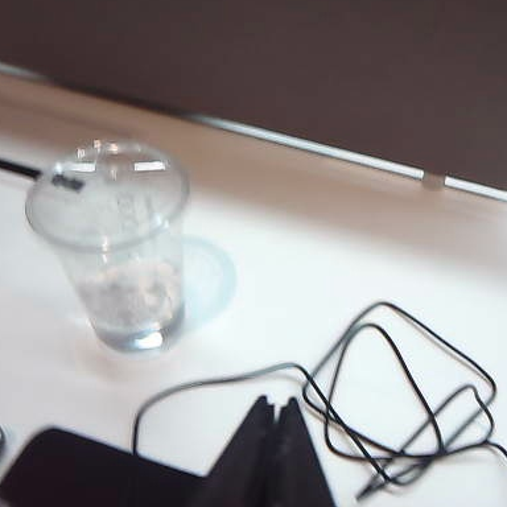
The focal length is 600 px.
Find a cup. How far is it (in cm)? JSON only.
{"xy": [110, 201], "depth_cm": 36.8}
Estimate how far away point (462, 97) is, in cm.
51.4
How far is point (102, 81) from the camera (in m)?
0.65
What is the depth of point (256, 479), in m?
0.08
